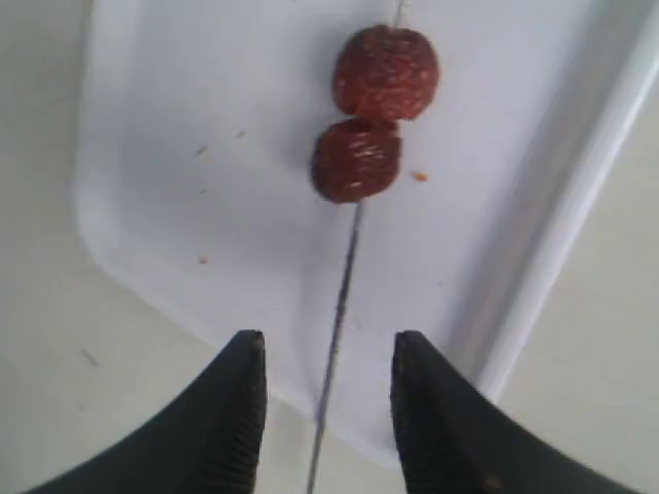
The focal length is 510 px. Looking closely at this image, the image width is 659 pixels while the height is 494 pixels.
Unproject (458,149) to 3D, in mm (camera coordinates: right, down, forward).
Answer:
(37, -22, 143)

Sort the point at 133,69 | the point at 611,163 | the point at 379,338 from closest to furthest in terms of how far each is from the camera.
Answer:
1. the point at 611,163
2. the point at 379,338
3. the point at 133,69

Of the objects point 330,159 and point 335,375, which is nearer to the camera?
point 330,159

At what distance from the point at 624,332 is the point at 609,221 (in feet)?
0.09

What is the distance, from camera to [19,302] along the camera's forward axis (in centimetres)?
28.9

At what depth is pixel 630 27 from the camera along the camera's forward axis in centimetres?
11.7

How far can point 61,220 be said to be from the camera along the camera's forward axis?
0.831 ft

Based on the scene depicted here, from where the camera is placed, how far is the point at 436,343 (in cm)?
15.7

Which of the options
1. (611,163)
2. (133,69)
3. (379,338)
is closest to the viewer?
(611,163)

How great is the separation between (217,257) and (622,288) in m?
0.14

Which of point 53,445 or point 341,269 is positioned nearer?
point 341,269

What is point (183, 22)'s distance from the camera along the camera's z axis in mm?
190

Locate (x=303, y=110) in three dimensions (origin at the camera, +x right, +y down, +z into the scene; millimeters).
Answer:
(-8, -39, 168)

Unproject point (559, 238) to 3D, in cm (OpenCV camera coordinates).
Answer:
(5.9, 0.3, 12.9)

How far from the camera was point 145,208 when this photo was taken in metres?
0.22

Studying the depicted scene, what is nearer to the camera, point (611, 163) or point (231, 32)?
point (611, 163)

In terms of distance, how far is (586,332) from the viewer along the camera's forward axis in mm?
133

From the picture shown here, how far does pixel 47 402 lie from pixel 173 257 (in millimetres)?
151

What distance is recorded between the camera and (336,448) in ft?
0.60

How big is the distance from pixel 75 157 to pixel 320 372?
146mm

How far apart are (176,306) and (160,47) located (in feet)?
0.34

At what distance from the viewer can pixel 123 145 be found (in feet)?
0.72

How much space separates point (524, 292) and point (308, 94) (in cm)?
9.0
